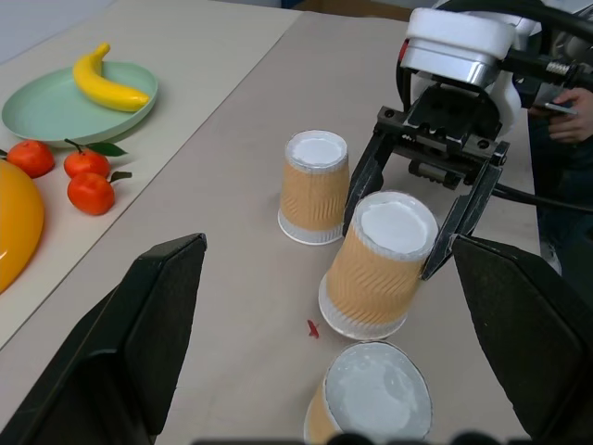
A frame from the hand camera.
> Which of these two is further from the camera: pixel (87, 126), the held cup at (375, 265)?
Looks like pixel (87, 126).
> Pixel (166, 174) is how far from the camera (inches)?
It's roughly 15.9 inches from the lens.
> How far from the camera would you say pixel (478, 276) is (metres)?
About 0.089 metres from the camera.
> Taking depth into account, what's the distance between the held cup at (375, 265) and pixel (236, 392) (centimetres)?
About 13.2 centimetres apart.
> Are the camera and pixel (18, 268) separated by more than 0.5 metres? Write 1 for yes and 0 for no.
0
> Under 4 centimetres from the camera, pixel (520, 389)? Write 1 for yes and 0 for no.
0
